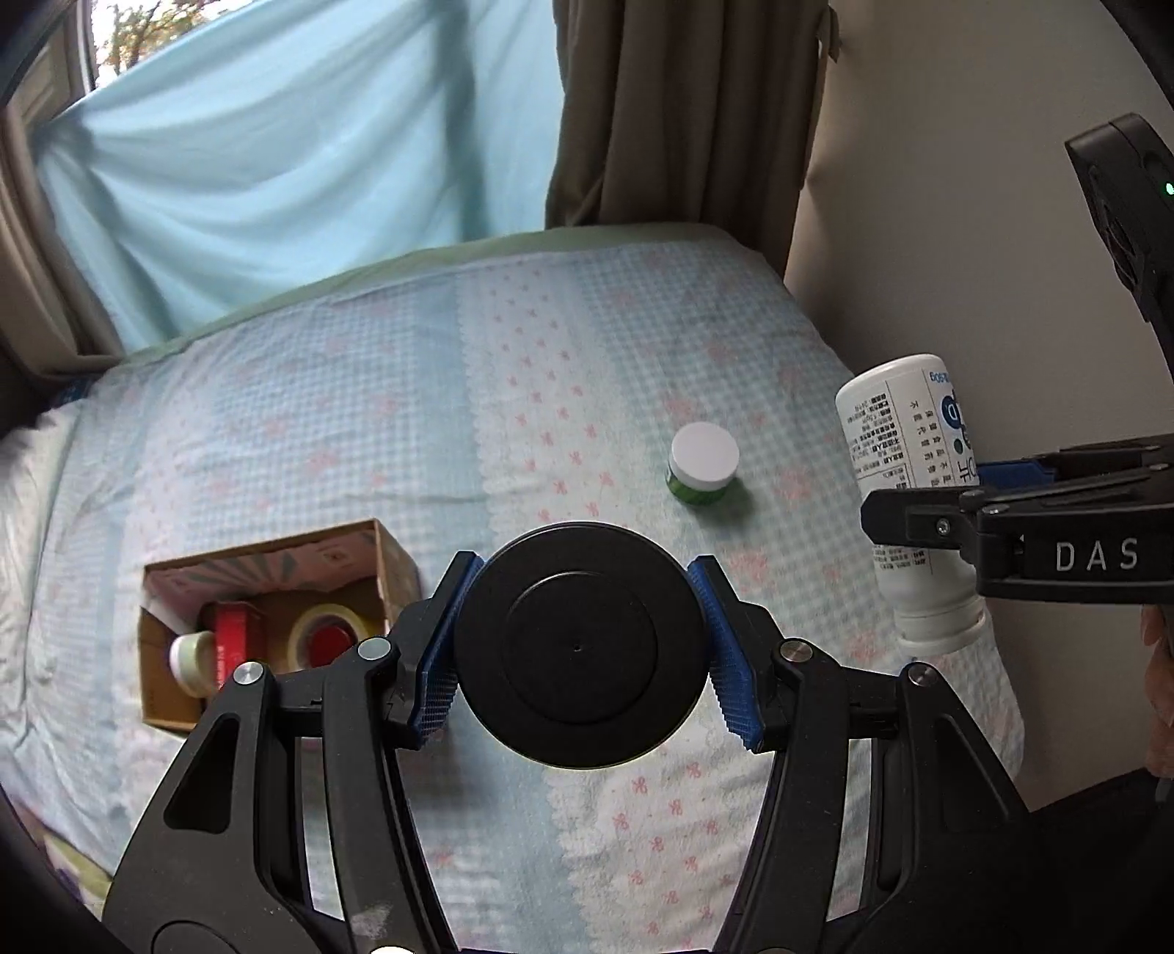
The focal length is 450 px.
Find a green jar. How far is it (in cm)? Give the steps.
Pixel: (704, 464)
Endpoints: (696, 506), (709, 423)
Apparent size = √((709 − 696)² + (506 − 423)²) = 84 px
True size ≈ 8.4 cm
Distance = focal length × true size / apparent size = 450 × 8.4 / 84 = 45.0 cm
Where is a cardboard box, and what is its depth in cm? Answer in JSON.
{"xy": [397, 566], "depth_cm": 35.2}
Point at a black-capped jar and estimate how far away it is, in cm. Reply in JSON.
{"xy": [580, 646], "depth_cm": 7.5}
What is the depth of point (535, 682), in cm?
7.3
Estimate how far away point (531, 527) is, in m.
0.443
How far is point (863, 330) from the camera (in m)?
0.697
